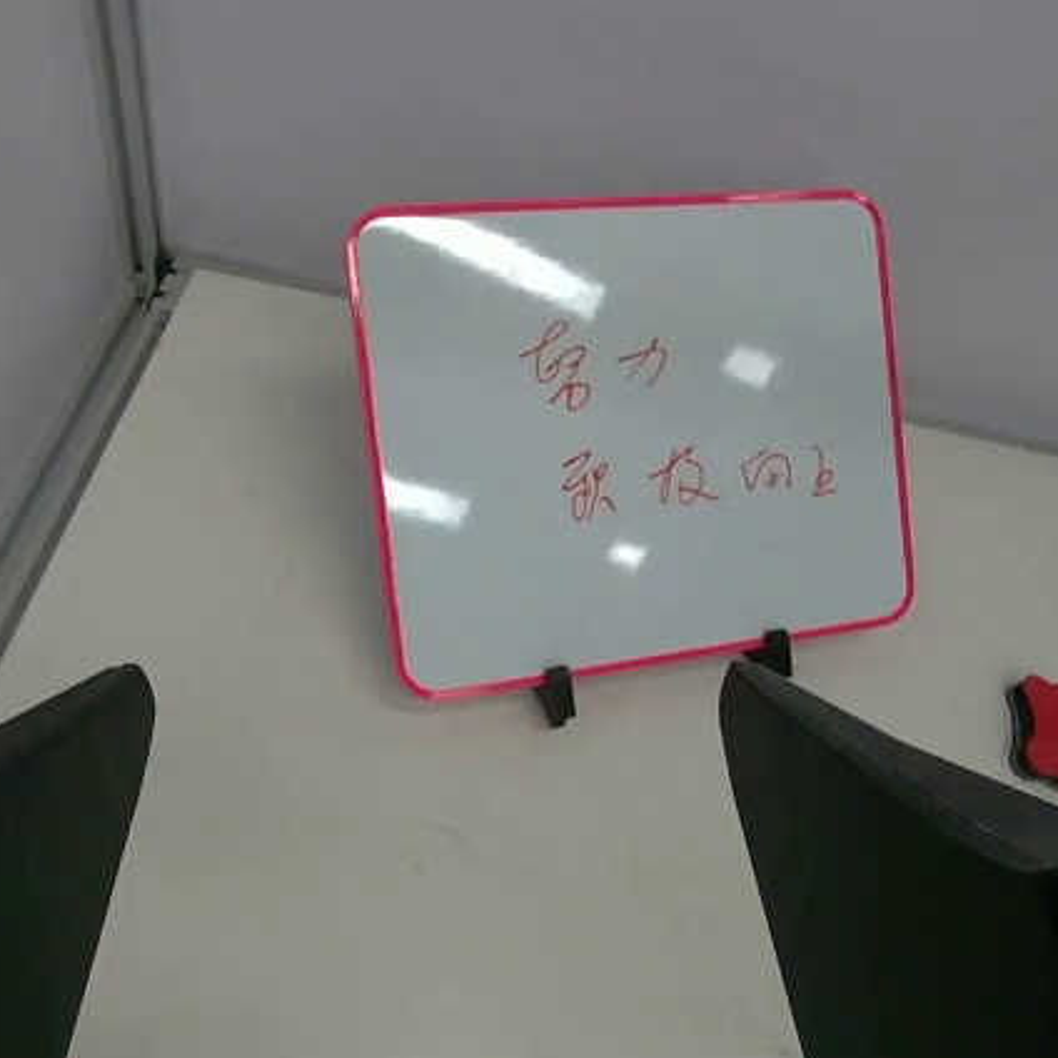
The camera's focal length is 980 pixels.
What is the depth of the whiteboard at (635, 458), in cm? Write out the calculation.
True size ≈ 27.4 cm
Endpoints: (611, 201), (655, 663)
Size in the image = √((655 - 611)² + (663 - 201)²) = 464 px
Distance from the camera = focal length · true size / size in the image = 980 · 27.4 / 464 = 57.9 cm
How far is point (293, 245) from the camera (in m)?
0.81
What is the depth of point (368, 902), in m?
0.52
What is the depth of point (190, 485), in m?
0.66
